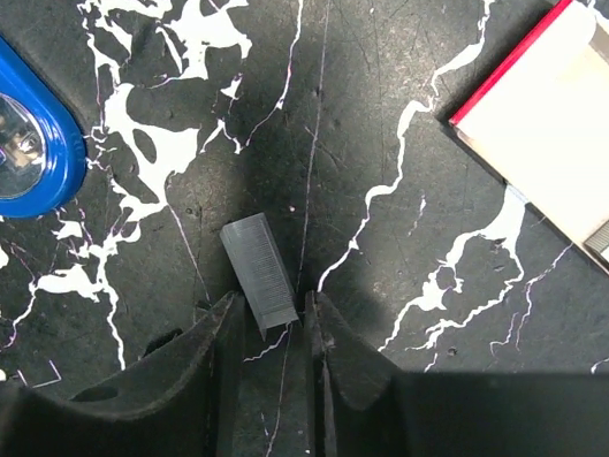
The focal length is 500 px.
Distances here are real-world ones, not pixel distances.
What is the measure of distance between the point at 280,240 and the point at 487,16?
0.080 meters

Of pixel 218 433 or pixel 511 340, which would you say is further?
pixel 511 340

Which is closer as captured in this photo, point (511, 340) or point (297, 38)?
point (297, 38)

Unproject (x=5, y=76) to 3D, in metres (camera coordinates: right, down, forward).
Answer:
(-0.076, -0.038, 0.126)

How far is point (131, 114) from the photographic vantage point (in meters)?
0.136

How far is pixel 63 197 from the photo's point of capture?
0.452 feet

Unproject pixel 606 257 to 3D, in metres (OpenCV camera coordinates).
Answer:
(0.083, 0.008, 0.137)

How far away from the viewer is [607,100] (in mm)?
130

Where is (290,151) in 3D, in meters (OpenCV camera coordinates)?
(-0.004, -0.021, 0.138)

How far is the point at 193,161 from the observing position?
0.139m

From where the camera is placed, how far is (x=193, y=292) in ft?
0.496

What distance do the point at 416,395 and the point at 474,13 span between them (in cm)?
11.9

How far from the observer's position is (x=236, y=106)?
13.5 centimetres

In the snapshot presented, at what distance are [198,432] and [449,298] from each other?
0.307ft

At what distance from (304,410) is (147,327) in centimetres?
5.8

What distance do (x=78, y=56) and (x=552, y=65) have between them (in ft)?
0.391

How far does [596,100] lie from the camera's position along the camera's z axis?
13.0 centimetres

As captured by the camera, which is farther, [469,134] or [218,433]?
[469,134]

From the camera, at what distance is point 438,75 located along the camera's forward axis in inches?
5.17

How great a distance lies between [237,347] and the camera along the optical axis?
13.4cm

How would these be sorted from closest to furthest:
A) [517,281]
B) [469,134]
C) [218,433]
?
[218,433] < [469,134] < [517,281]

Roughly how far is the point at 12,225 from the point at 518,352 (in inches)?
6.26

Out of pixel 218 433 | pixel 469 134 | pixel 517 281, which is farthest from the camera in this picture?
pixel 517 281
